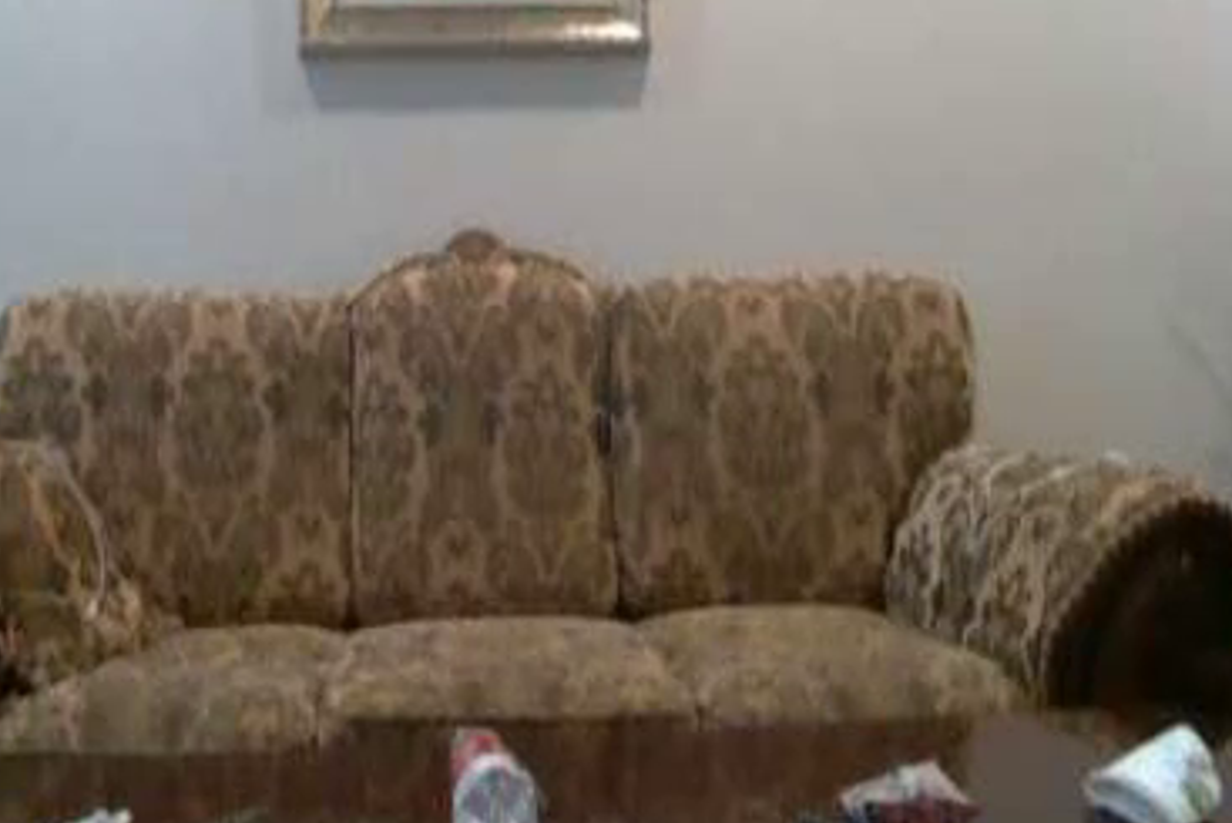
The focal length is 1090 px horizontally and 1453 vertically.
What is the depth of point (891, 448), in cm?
221.3
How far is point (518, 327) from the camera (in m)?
2.27
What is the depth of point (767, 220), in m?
2.55
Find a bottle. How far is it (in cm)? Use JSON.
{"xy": [491, 787], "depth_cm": 89.6}
